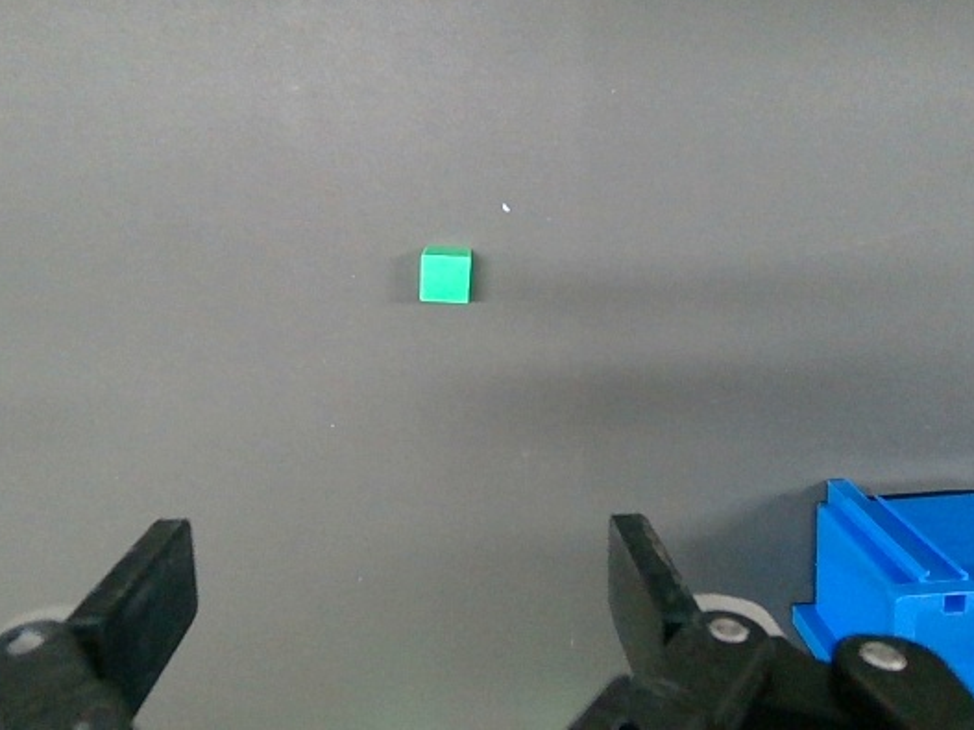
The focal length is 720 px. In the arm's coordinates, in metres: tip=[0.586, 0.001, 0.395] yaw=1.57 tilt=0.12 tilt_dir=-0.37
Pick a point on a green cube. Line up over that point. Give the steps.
Green cube: pixel (444, 276)
Where the gripper would land: (456, 280)
Gap right in the picture: about -0.009 m
Gap up in the picture: about 0.003 m
Picture right, in the arm's axes = (cos(yaw), sin(yaw)) = (cos(1.57), sin(1.57)) = (0.001, 1.000)
Picture up, in the arm's axes = (-sin(yaw), cos(yaw)) = (-1.000, 0.001)
Move = gap right * picture right + gap up * picture up = -0.009 * (0.001, 1.000) + 0.003 * (-1.000, 0.001) = (-0.003, -0.009) m
New position = tip + move = (0.586, 0.001) + (-0.003, -0.009) = (0.583, -0.008) m
Length of the move = sqrt((-0.003)^2 + (-0.009)^2) = 0.009 m
Lined up before the move (within 0.02 m)? 0.009 < 0.02, so yes
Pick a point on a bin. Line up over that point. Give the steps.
Bin: pixel (925, 584)
Where the gripper would land: (456, 280)
Gap right in the picture: about 0.298 m
Gap up in the picture: about -0.183 m
Picture right, in the arm's axes = (cos(yaw), sin(yaw)) = (cos(1.57), sin(1.57)) = (0.001, 1.000)
Picture up, in the arm's axes = (-sin(yaw), cos(yaw)) = (-1.000, 0.001)
Move = gap right * picture right + gap up * picture up = 0.298 * (0.001, 1.000) + (-0.183) * (-1.000, 0.001) = (0.183, 0.298) m
New position = tip + move = (0.586, 0.001) + (0.183, 0.298) = (0.769, 0.299) m
Length of the move = sqrt(0.183^2 + 0.298^2) = 0.350 m
Lined up before the move (within 0.02 m)? 0.350 >= 0.02, so no
